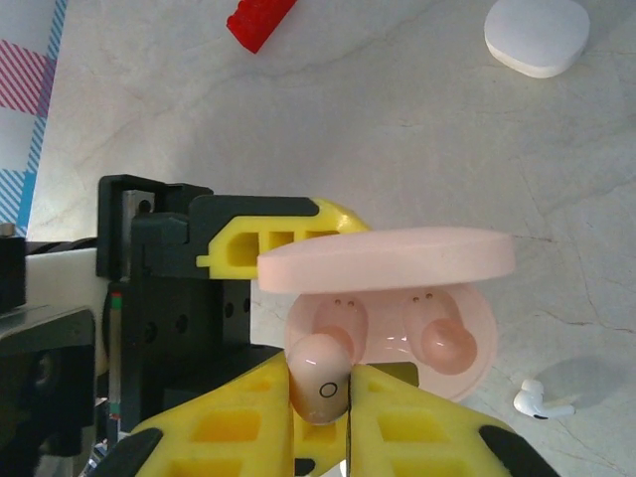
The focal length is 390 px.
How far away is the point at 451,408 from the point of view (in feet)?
0.227

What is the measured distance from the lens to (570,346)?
0.791 feet

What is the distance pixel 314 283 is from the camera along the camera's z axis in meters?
0.079

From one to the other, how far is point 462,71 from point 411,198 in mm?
95

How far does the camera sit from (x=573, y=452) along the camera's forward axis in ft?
0.786

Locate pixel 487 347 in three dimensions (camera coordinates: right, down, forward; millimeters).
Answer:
(47, 29, 104)

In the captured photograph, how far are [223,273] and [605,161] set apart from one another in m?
0.242

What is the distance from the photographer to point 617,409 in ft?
0.754

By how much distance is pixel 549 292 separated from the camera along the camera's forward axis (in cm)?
24.7

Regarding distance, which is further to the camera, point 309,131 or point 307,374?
point 309,131

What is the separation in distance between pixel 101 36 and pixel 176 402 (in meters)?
0.521

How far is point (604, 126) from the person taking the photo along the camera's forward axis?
23.4 centimetres

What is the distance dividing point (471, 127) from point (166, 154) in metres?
0.309

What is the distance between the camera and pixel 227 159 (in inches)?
14.94

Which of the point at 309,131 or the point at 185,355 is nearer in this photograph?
the point at 185,355

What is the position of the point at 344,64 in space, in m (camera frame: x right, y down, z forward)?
(0.025, -0.144, 0.319)

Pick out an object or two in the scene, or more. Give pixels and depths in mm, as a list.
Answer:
- white earbud (537, 399): 242 mm
- charging case (437, 343): 103 mm
- red block (259, 18): 340 mm
- shut white case (537, 35): 230 mm
- pink earbud (320, 383): 83 mm

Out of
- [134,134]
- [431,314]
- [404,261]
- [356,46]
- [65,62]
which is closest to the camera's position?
[404,261]
